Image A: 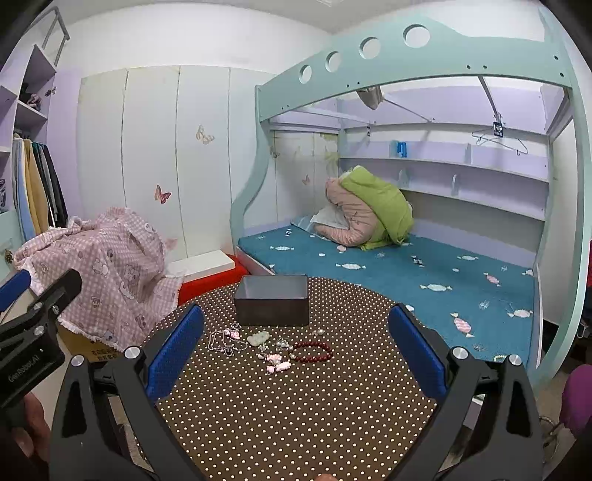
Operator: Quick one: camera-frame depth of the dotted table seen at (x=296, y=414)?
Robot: 24.3 centimetres
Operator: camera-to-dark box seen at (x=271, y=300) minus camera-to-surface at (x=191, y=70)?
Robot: -77.1 centimetres
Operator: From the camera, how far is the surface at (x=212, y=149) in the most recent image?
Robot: 147.8 centimetres
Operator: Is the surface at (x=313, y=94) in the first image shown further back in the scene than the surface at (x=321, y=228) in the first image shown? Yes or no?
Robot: No
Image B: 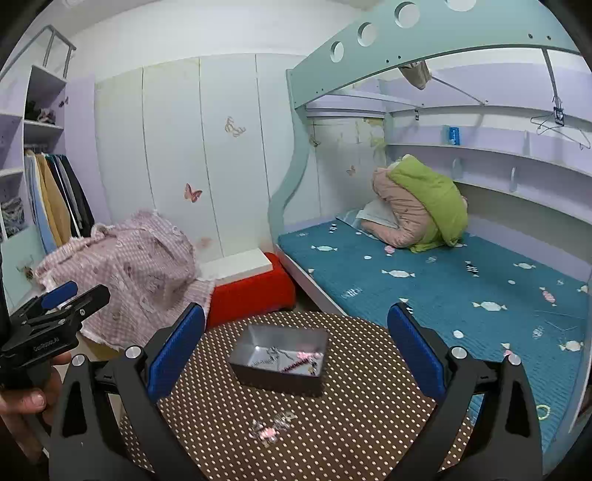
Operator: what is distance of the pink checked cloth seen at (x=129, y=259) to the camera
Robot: 72.7 centimetres
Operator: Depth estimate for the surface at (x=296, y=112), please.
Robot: 142.6 centimetres
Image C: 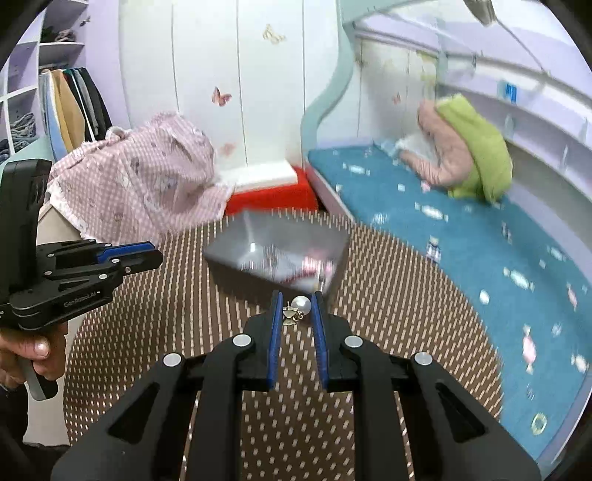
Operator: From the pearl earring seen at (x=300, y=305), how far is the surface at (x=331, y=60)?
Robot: 155.3 centimetres
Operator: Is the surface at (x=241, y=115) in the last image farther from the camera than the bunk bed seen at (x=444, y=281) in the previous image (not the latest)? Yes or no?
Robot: Yes
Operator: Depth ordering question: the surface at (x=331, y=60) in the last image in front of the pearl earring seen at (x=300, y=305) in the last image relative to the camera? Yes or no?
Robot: No
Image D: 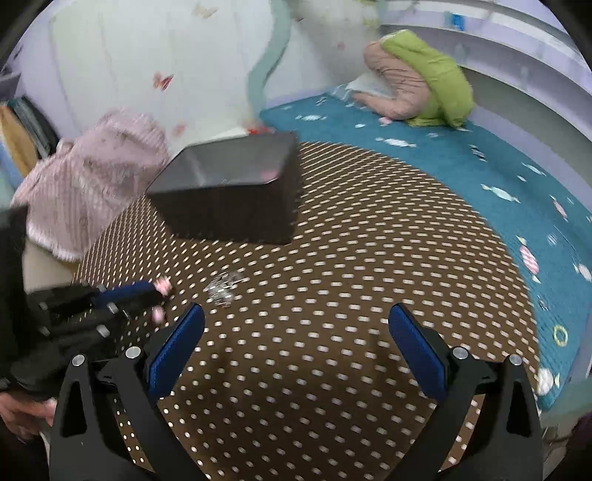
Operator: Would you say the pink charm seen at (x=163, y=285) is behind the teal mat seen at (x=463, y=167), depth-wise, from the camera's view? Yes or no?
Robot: No
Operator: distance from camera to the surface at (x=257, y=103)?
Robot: 127.5 centimetres
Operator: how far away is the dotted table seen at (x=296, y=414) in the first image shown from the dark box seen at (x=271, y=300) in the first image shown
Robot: 21.2 centimetres
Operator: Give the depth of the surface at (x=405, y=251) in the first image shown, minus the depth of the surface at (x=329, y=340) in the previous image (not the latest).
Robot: 136.0 centimetres
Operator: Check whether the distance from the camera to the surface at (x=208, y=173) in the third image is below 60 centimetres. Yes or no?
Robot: No
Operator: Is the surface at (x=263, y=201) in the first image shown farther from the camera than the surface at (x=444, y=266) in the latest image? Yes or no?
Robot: Yes
